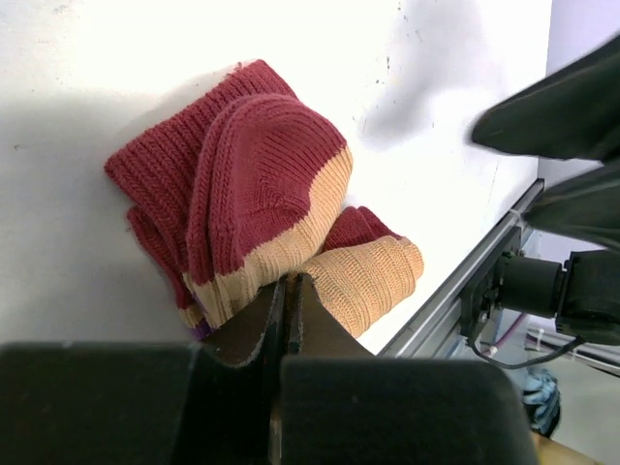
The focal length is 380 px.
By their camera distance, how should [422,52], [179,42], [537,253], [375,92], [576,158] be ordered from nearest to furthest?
[179,42] < [576,158] < [375,92] < [422,52] < [537,253]

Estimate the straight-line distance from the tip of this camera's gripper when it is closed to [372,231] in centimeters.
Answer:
5.1

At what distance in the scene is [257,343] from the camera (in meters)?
0.079

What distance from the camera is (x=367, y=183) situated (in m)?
0.218

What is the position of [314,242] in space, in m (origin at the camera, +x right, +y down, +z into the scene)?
(0.002, 0.003, 0.140)

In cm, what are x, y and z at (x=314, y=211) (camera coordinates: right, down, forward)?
(0.2, -0.9, 13.9)

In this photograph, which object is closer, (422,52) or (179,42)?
(179,42)

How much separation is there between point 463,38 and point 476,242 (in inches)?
7.78

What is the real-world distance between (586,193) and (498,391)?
96 mm

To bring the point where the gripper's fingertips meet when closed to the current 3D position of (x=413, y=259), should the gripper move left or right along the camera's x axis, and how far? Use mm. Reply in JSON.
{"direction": "right", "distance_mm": 53}

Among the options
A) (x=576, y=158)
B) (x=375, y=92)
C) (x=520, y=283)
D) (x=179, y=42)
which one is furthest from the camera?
(x=520, y=283)

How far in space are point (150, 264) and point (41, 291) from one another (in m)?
0.031

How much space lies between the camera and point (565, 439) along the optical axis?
76.0cm

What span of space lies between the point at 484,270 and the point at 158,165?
14.37 inches

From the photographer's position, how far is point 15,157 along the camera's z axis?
0.093 meters

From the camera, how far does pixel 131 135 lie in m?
0.113

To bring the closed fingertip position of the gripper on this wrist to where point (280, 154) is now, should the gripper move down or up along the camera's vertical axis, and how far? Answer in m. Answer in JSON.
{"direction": "up", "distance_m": 0.045}

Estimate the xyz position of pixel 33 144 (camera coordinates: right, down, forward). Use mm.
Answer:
(-70, -23, 95)

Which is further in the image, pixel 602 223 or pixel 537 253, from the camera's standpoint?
pixel 537 253

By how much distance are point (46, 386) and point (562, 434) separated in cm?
99.1

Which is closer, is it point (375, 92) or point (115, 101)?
point (115, 101)

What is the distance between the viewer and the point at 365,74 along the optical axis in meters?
0.202

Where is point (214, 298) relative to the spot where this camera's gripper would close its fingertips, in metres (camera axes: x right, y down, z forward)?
(-0.023, 0.002, -0.035)

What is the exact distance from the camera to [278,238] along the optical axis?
12.7 cm

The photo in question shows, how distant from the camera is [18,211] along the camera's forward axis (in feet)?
0.311

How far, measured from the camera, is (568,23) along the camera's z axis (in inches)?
20.82

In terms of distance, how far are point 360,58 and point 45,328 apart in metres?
0.180
